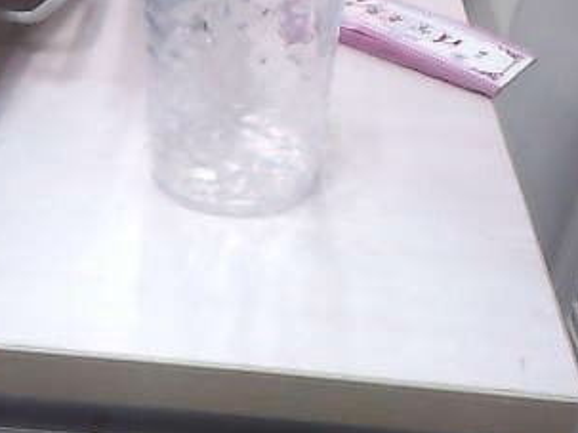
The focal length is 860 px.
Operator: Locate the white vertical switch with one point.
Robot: I can't see the white vertical switch here.
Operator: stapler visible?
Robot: no
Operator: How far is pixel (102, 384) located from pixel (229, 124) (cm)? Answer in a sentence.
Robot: It's about 10.8 centimetres.
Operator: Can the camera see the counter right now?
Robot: yes
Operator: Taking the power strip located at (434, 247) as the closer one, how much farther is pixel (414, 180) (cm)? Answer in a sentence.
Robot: I can't tell, because I don't see any power strip.
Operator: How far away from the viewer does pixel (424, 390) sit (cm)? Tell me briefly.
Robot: Estimated at 30.4 centimetres.
